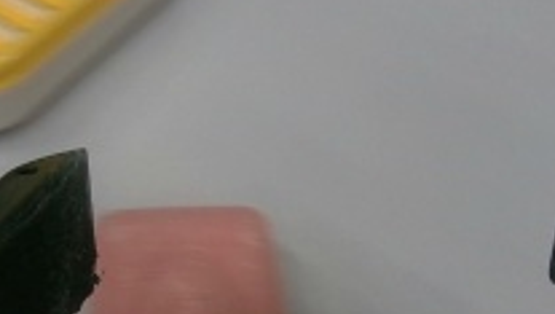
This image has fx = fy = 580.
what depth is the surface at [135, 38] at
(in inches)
9.7 inches
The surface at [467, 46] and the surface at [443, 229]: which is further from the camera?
The surface at [467, 46]
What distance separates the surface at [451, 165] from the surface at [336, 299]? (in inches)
3.3 inches
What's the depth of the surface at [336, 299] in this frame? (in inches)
7.7 inches
